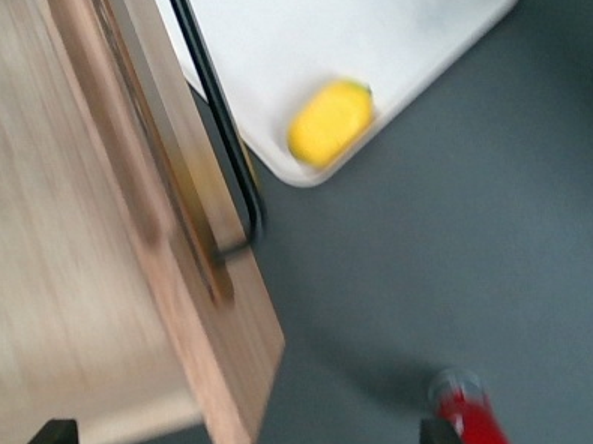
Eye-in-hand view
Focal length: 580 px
How much jaw opening does the small yellow fruit require? -> 4.7 centimeters
distance camera the small yellow fruit -> 45.9 centimeters
In the real world, how long is the small yellow fruit? -> 7.9 centimeters
